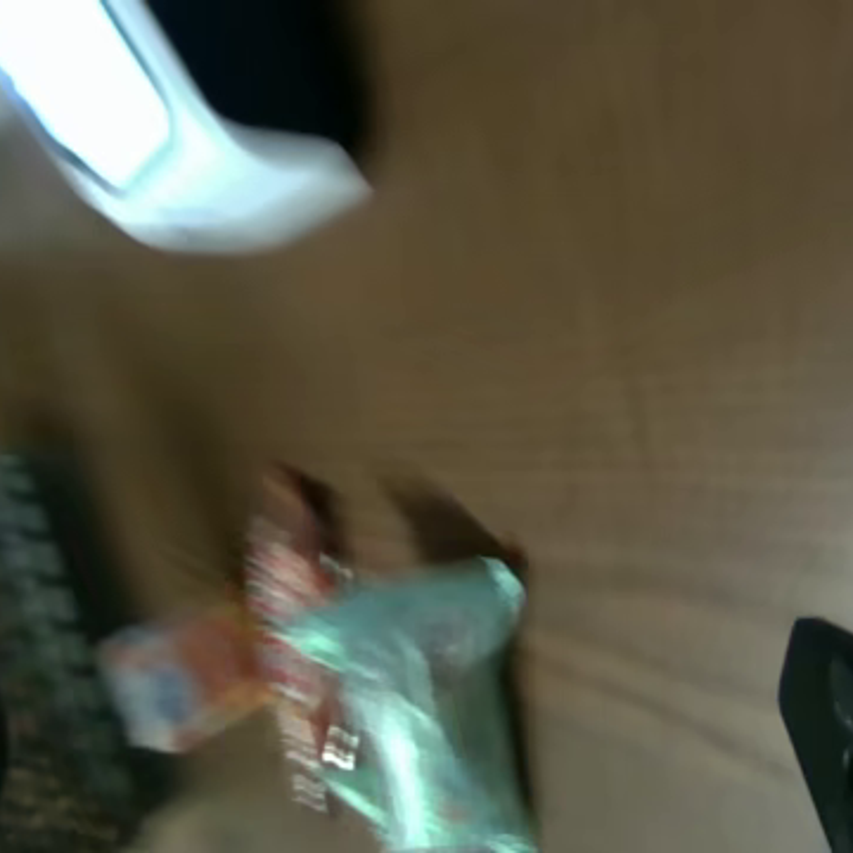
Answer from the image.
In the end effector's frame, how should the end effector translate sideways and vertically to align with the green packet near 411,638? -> 1.2 cm to the right, then 9.1 cm down
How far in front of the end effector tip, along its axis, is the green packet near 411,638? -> 12.1 cm
